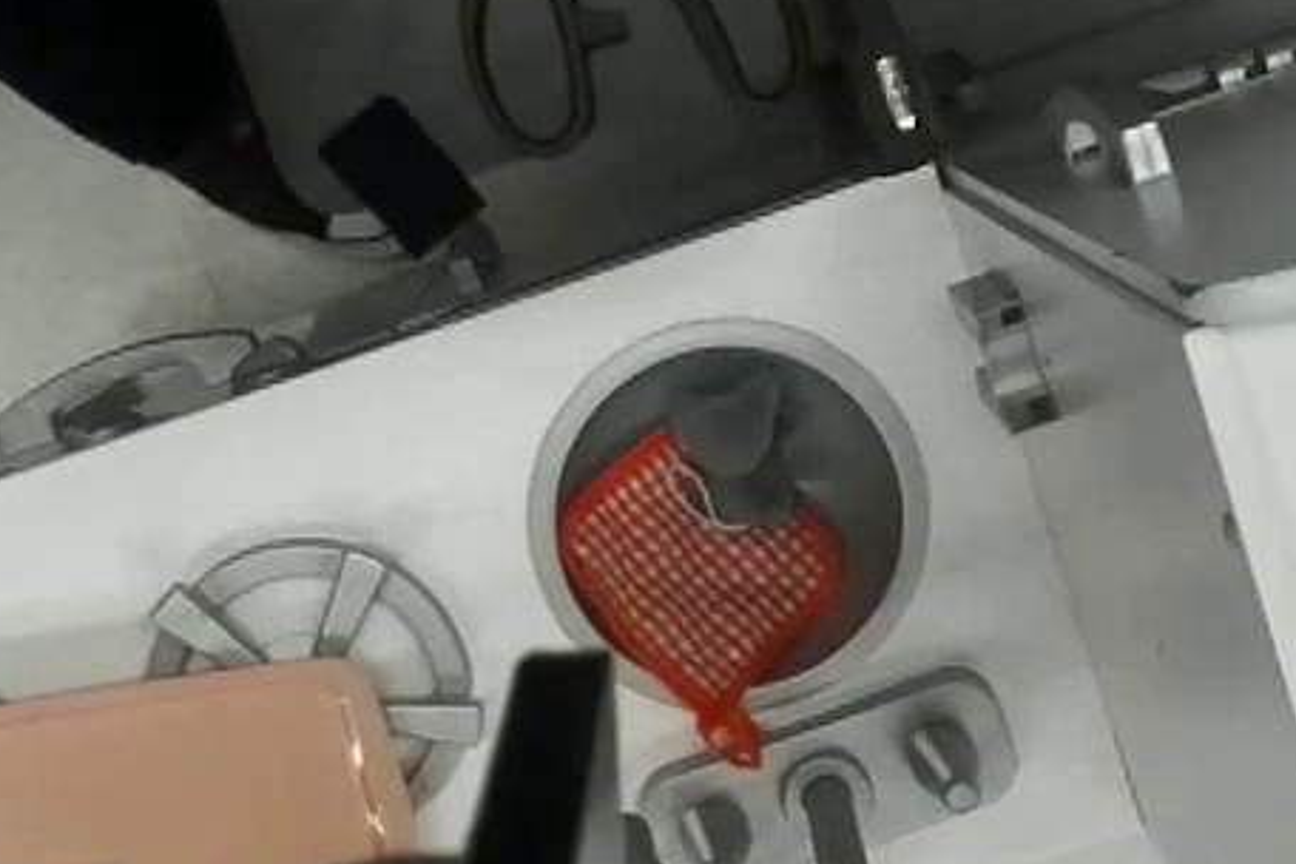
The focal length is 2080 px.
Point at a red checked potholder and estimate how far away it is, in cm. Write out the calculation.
Pixel: (697, 592)
Endpoints: (561, 522), (791, 648)
Apparent span = √((791 − 561)² + (648 − 522)²) = 262 px
Real span ≈ 11.0 cm
Distance = focal length × real span ÷ apparent span = 2080 × 11.0 ÷ 262 = 87.3 cm
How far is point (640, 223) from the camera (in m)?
0.953
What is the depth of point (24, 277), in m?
1.270
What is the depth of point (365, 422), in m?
0.846
